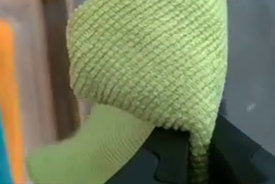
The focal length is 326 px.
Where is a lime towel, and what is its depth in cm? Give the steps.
Location: (152, 50)
Edge pixels: (69, 69), (224, 85)
Apparent size = √((224 - 69)² + (85 - 69)²) = 156 px
Actual size ≈ 4.5 cm
Depth = focal length · actual size / apparent size = 326 · 4.5 / 156 = 9.4 cm
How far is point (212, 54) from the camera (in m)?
0.090
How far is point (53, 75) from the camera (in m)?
0.341
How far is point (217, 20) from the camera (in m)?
0.093
